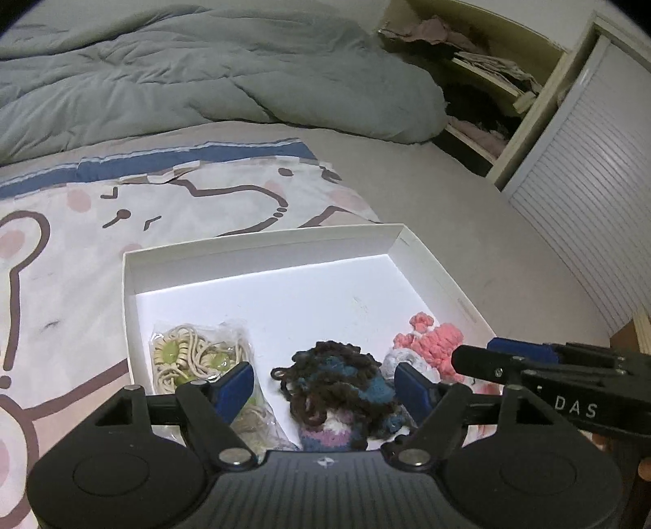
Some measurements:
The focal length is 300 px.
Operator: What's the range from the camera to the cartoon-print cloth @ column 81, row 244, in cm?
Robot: 23.3cm
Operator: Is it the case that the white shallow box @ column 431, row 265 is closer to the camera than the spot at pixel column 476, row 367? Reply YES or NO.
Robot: NO
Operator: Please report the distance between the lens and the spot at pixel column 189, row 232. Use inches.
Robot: 11.8in
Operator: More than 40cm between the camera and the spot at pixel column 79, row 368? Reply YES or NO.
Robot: NO
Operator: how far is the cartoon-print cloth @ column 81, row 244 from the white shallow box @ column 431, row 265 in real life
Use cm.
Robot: 38.8cm
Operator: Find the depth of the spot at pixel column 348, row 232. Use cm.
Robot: 32.7cm
